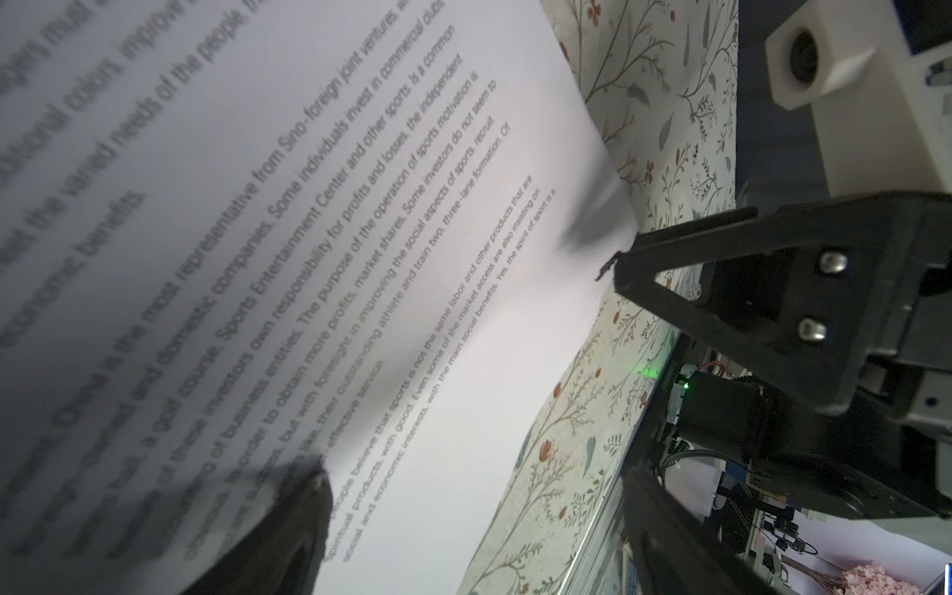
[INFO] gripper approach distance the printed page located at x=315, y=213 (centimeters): 2.1
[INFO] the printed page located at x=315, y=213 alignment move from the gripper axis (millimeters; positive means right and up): [-39, 68]
